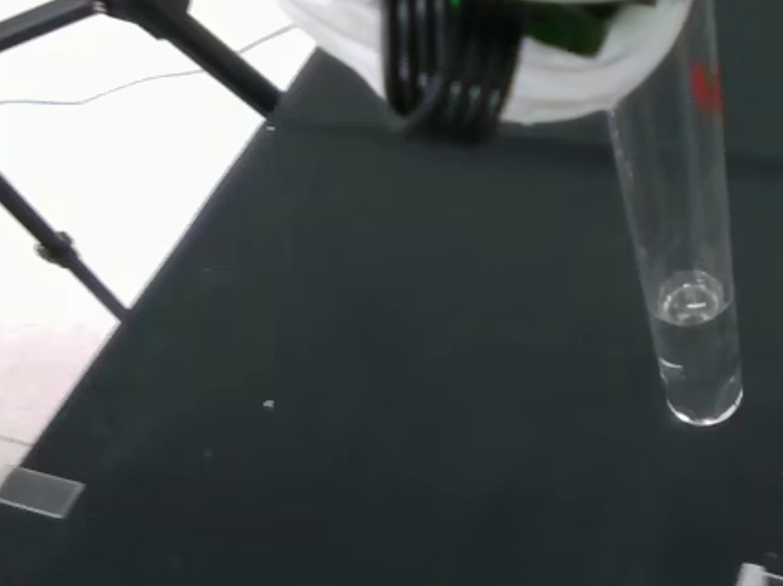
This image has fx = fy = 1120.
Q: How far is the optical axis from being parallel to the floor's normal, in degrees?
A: 45
